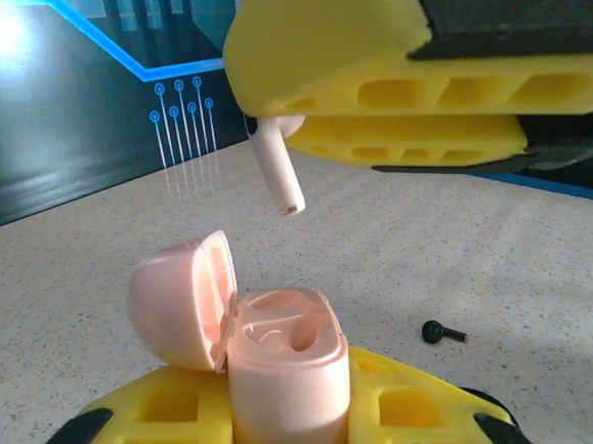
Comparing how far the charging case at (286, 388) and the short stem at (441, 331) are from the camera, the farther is the short stem.
